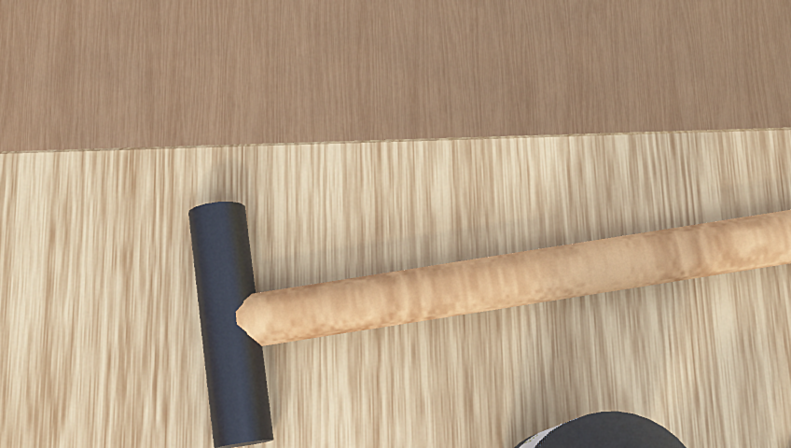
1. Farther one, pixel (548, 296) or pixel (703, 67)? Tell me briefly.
Pixel (703, 67), it's more distant.
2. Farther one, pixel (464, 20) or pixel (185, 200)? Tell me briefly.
Pixel (464, 20), it's more distant.
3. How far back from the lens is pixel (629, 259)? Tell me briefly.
The depth is 46.8 cm.
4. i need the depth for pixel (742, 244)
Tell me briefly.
I'd estimate 46.9 cm.
